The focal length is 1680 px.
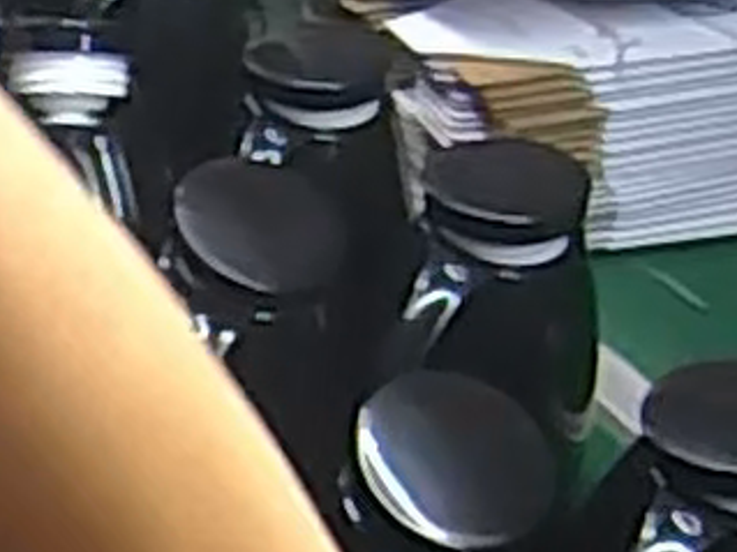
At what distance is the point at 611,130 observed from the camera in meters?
1.09

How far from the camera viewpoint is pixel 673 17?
3.648ft

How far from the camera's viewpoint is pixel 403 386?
0.67 meters

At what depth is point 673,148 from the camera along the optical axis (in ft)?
3.67

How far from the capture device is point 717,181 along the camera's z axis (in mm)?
1147

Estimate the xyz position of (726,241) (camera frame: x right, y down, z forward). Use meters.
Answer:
(0.242, -0.023, 1.172)

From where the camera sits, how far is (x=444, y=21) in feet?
3.64

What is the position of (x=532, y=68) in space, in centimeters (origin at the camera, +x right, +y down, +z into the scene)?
(10.1, -12.9, 106.8)

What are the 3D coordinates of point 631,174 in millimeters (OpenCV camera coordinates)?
(169, -65, 1113)

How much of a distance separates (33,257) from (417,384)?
0.39m

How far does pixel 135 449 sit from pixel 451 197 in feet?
1.57

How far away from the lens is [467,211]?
76.9cm

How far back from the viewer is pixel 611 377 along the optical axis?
1025mm

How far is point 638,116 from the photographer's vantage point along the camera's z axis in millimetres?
1095
